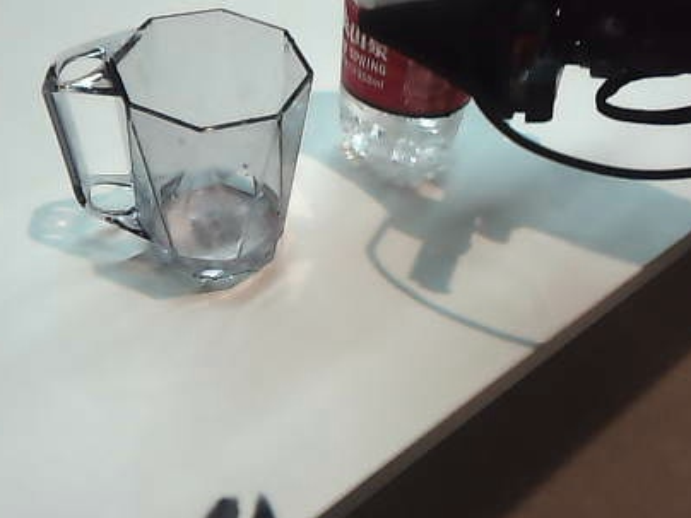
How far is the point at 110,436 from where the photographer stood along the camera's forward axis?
311 millimetres

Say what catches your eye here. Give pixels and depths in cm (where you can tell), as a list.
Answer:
- smoky-grey mug [206,141]: 29.0 cm
- little water [211,217]

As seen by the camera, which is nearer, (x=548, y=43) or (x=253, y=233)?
(x=548, y=43)

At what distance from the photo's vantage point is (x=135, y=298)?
35.5cm

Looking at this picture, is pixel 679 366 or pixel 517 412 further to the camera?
pixel 679 366

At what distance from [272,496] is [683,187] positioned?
292 millimetres

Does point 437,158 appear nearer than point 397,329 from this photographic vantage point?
No

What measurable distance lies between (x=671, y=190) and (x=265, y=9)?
0.926ft

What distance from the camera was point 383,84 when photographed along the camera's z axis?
37.5 cm

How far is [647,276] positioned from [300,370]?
0.188 metres

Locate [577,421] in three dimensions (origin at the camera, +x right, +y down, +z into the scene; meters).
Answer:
(0.355, 0.248, 1.224)

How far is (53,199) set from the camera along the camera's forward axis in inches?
15.30

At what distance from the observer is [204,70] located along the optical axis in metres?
0.343

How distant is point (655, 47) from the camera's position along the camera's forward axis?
0.320 meters

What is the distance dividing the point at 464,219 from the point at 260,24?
0.151 meters

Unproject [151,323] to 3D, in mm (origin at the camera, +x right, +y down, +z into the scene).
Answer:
(-87, 29, 347)

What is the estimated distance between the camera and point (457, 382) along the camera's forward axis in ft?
1.135

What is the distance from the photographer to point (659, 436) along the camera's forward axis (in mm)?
1225
